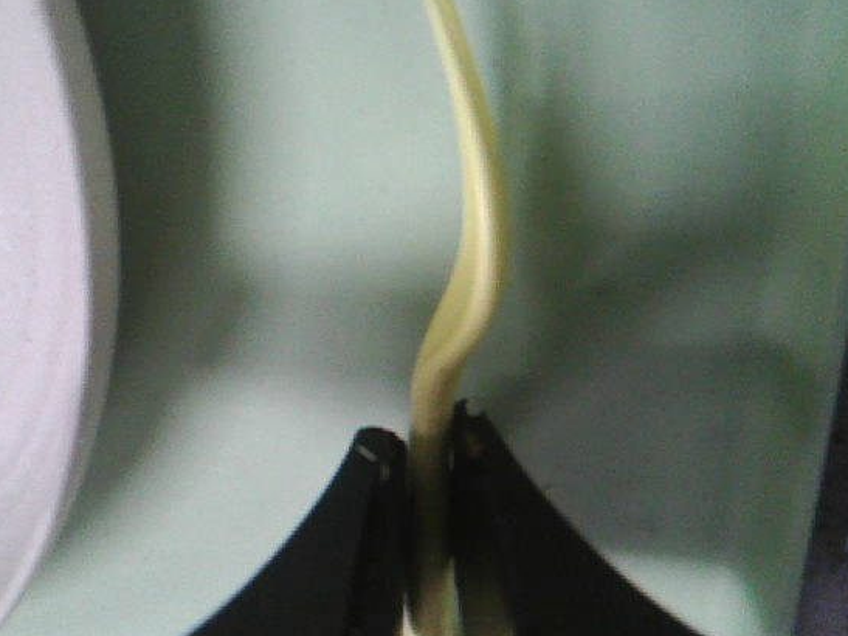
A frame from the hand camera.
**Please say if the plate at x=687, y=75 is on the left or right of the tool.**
Right.

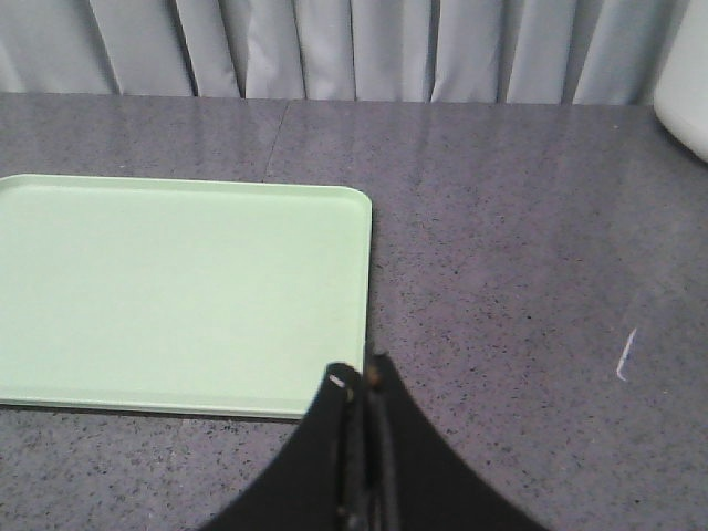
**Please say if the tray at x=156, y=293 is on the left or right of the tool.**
Left.

